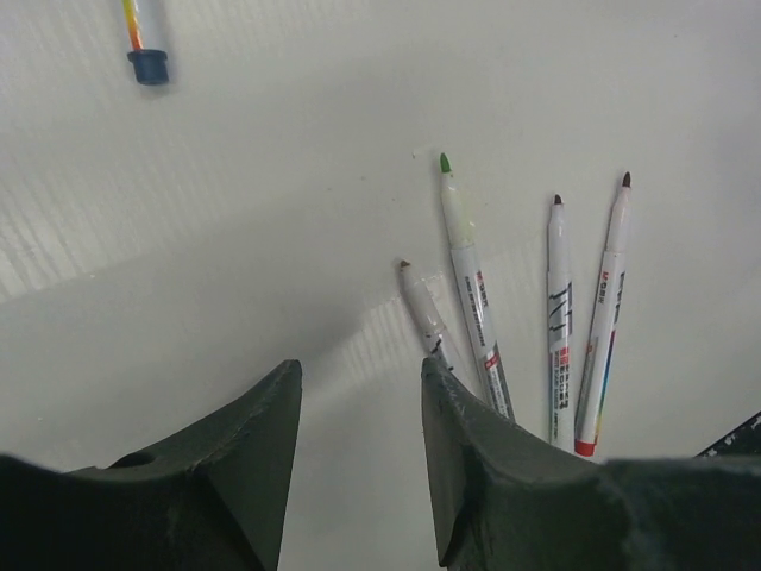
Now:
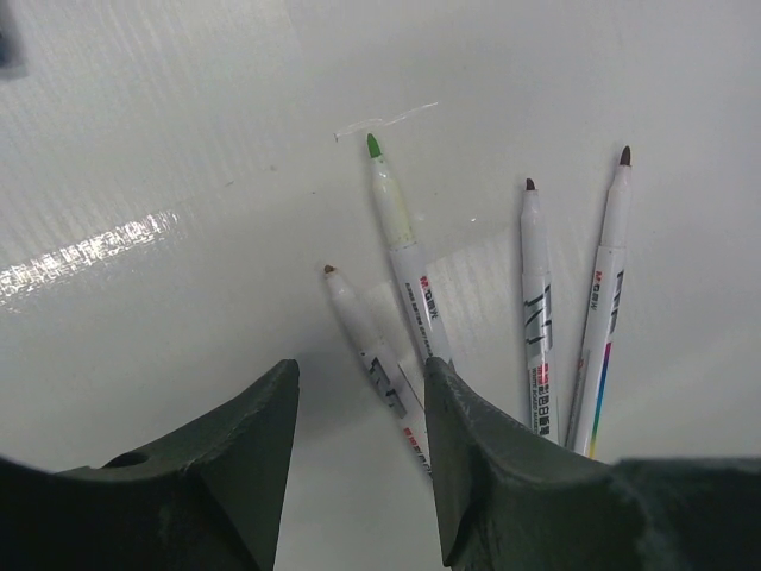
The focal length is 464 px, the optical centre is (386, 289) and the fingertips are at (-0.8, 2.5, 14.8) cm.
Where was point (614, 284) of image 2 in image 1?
[617, 283]
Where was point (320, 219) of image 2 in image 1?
[398, 222]
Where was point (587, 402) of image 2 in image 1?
[596, 381]
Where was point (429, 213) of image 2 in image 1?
[481, 220]
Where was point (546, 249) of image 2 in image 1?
[568, 252]
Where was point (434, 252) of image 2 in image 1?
[487, 252]
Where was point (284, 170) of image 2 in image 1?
[372, 180]
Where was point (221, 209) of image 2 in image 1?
[319, 211]
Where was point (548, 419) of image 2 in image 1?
[567, 394]
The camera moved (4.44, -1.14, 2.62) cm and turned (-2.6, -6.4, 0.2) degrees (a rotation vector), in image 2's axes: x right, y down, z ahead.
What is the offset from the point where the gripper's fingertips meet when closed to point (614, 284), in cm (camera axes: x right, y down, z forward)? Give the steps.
In image 1: (617, 283)
Lens distortion: small
Corrected for the turn = (617, 283) rotated by (2.6, 6.4, -0.2) degrees = (686, 260)
Parallax in x = 686 - 614 = 72 px
Pixels from centre = 686 - 386 = 300 px
Depth = (focal length * move right - pixels from centre * move ahead) / parallax = (464 * 4.44 - 300 * 2.62) / 72 = (2060.16 - 786) / 72 = 1274.16 / 72 = 17.7 cm
Right of the camera = (x - centre x) * depth / focal length = (614 - 386) * 17.7 / 464 = 8.7 cm
Down from the camera = (y - centre y) * depth / focal length = (284 - 289) * 17.7 / 464 = -0.2 cm
From the fingertips = (right, down, depth) - fingertips = (8.7, -0.2, 17.7) - (-0.8, 2.5, 14.8) = (9.5, -2.7, 2.9) cm
Is that point where the fingertips would close? no
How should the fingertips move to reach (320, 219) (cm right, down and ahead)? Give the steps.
In image 1: (398, 222)
Lens distortion: small
Corrected for the turn = (398, 222) rotated by (2.6, 6.4, -0.2) degrees = (450, 199)
Parallax in x = 450 - 320 = 130 px
Pixels from centre = 450 - 386 = 64 px
Depth = (focal length * move right - pixels from centre * move ahead) / parallax = (464 * 4.44 - 64 * 2.62) / 130 = (2060.16 - 167.68) / 130 = 1892.48 / 130 = 14.6 cm
Right of the camera = (x - centre x) * depth / focal length = (320 - 386) * 14.6 / 464 = -2.1 cm
Down from the camera = (y - centre y) * depth / focal length = (219 - 289) * 14.6 / 464 = -2.2 cm
From the fingertips = (right, down, depth) - fingertips = (-2.1, -2.2, 14.6) - (-0.8, 2.5, 14.8) = (-1.3, -4.7, -0.2) cm
Is that point where the fingertips would close? no
